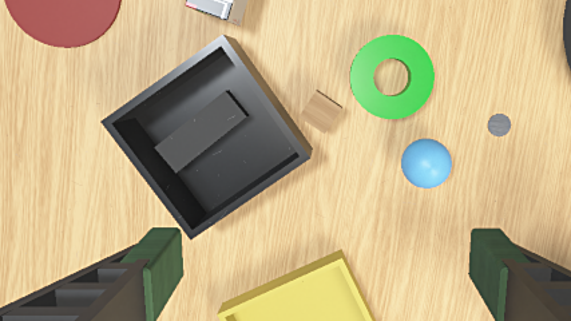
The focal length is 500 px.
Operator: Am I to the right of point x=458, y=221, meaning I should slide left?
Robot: No.
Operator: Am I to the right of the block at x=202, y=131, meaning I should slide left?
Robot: Yes.
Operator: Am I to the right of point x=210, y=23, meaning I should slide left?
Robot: Yes.
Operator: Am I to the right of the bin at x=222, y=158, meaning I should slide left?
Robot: Yes.
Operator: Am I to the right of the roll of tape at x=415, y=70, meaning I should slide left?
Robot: No.
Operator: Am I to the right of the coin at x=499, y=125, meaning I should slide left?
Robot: No.
